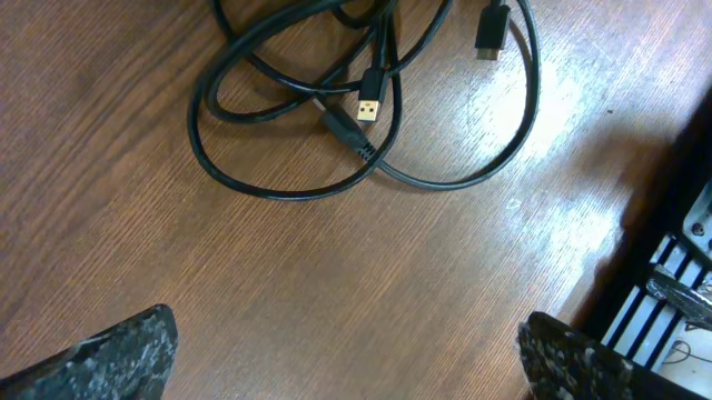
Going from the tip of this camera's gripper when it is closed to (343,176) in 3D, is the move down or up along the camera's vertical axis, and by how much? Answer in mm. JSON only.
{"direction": "up", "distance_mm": 49}

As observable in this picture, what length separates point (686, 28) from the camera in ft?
0.971

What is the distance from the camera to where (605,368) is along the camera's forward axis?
67 mm

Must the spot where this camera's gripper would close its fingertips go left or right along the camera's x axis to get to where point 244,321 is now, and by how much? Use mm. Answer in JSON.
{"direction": "left", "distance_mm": 68}

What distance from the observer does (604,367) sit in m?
0.067

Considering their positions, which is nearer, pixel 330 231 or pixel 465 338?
pixel 330 231

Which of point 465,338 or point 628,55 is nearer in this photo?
point 465,338

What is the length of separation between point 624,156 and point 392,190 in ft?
0.648

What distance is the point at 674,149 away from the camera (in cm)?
29.7

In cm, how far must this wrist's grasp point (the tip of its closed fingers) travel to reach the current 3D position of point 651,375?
6.2

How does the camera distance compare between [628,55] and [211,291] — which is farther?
[628,55]

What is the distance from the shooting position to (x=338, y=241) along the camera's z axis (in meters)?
0.234

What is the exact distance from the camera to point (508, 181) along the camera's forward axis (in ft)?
0.857

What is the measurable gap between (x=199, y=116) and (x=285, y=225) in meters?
0.082

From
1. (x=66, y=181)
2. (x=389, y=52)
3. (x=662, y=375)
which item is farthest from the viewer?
(x=662, y=375)

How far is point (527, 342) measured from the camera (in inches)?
3.70

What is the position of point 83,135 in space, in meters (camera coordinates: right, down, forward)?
(-0.152, -0.037, 0.199)

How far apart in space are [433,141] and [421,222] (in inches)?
2.20

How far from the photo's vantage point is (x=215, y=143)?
21.5 cm

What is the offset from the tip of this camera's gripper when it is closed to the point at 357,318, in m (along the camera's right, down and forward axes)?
(0.002, 0.044, 0.143)

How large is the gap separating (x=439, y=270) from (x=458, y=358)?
0.066m

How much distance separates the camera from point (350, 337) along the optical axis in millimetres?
237

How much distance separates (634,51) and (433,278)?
24.4cm

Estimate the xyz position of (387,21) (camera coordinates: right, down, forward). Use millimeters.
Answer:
(20, -118, 236)

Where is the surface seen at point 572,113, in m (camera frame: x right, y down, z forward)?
(0.164, -0.066, 0.272)

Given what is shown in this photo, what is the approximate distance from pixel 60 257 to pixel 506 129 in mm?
291

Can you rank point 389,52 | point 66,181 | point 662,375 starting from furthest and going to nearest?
point 662,375 > point 389,52 > point 66,181
